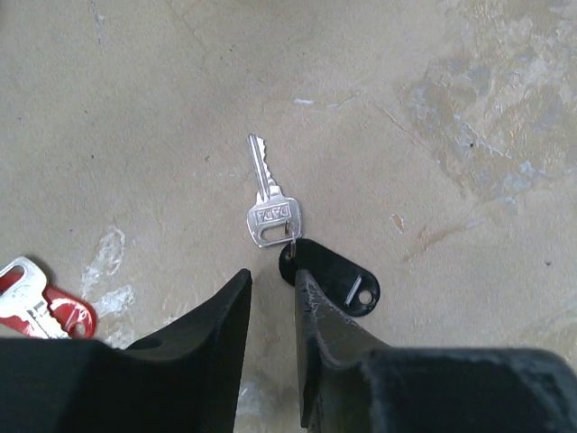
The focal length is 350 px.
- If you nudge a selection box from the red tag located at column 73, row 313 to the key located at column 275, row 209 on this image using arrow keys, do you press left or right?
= right
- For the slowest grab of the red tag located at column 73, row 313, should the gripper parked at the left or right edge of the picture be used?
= right
